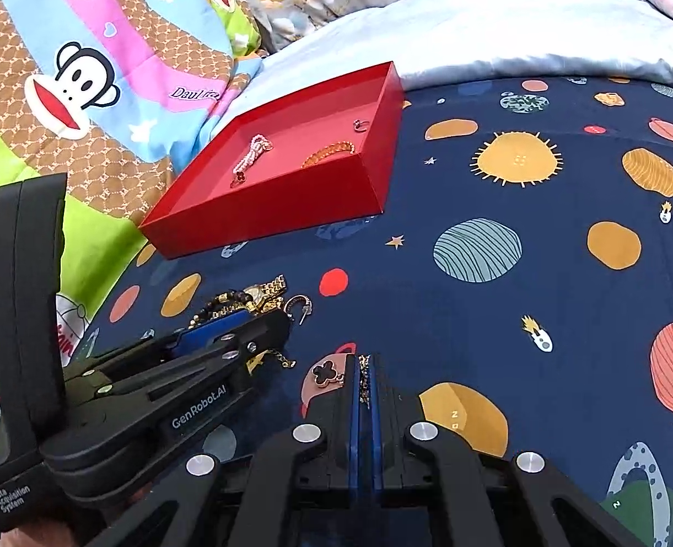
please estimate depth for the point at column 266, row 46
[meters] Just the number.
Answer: 0.938
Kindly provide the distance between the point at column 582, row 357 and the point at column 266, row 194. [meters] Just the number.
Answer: 0.216
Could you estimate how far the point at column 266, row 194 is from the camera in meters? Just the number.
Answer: 0.236
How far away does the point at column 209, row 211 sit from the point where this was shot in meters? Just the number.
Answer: 0.260
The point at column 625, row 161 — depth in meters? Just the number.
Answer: 0.170
